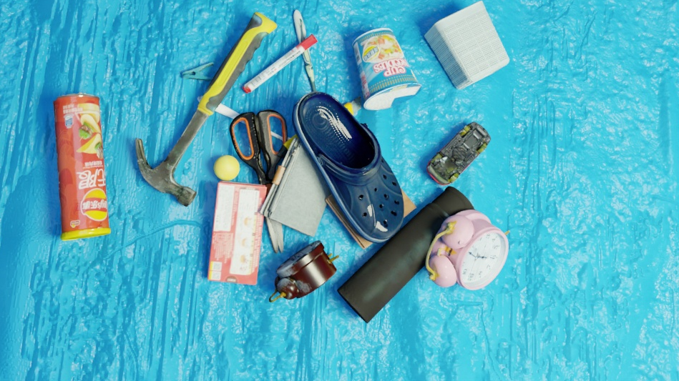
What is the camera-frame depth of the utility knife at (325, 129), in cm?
105.3
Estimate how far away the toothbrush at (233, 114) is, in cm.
105.9
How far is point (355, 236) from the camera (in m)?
1.029
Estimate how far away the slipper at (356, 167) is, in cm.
98.3
